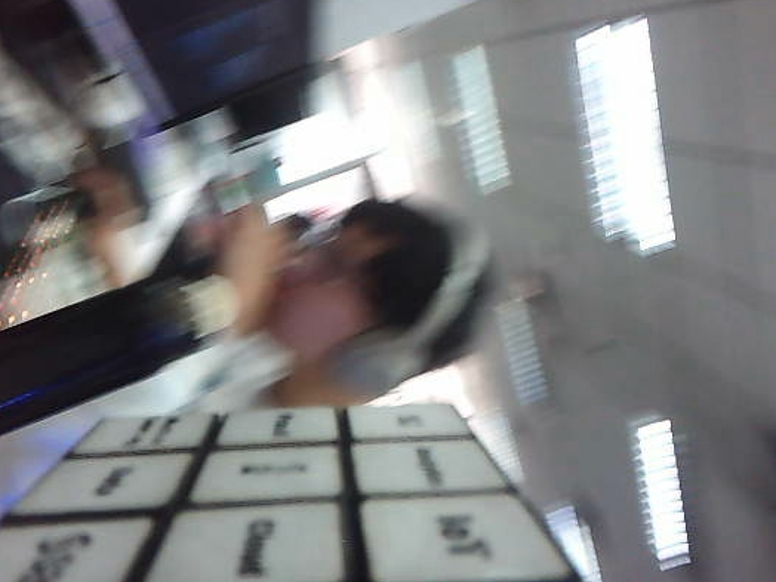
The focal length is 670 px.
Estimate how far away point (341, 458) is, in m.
0.089
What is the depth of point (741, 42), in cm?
238.3
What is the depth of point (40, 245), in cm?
79.0
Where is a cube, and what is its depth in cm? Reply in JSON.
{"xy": [239, 572], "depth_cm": 6.3}
